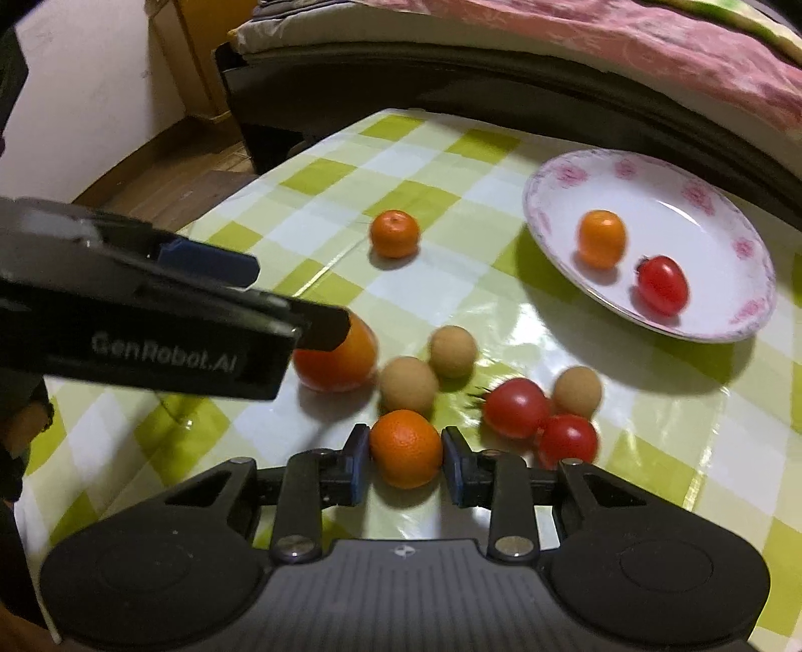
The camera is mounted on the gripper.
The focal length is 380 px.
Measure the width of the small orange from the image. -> roughly 0.025 metres
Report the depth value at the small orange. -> roughly 0.126 metres
